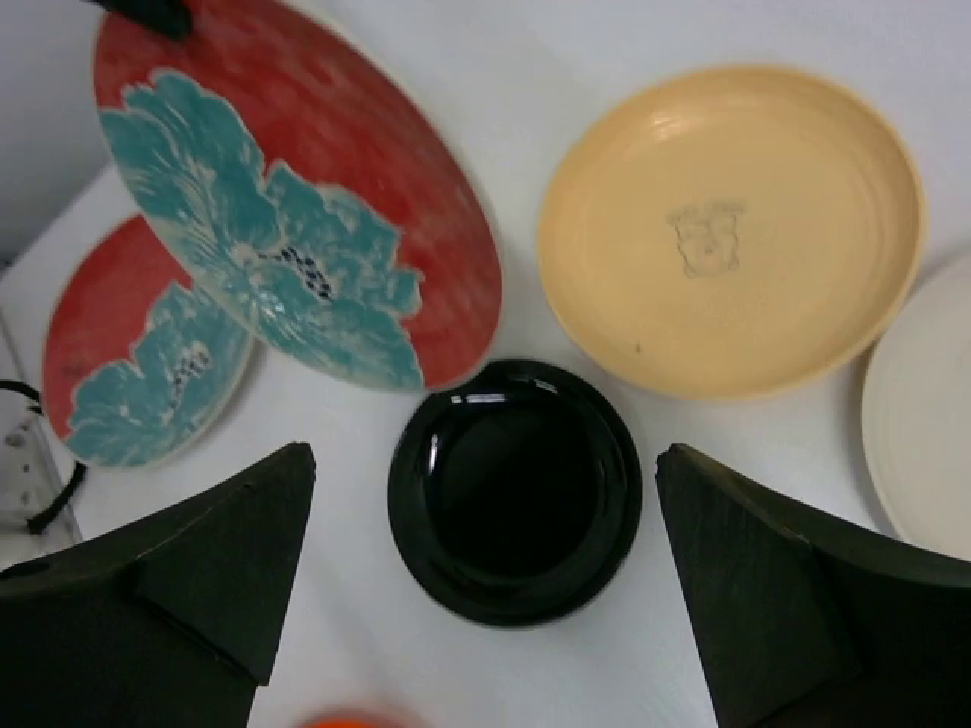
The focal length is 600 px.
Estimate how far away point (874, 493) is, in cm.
28.9
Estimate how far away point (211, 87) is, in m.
0.238
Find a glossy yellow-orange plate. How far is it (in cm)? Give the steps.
Pixel: (733, 220)
Edge pixels: (539, 233), (923, 233)
Span in pixels = 923 - 539 = 384 px
Physical span ≈ 19.8 cm
Distance = focal length * physical span / span in pixels = 600 * 19.8 / 384 = 30.9 cm
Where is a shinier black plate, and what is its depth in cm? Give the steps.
Pixel: (513, 484)
Edge pixels: (403, 556), (628, 437)
Span in pixels = sqrt((628 - 403)^2 + (556 - 437)^2) = 255 px
Physical span ≈ 14.7 cm
Distance = focal length * physical span / span in pixels = 600 * 14.7 / 255 = 34.6 cm
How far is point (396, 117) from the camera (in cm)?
21.2
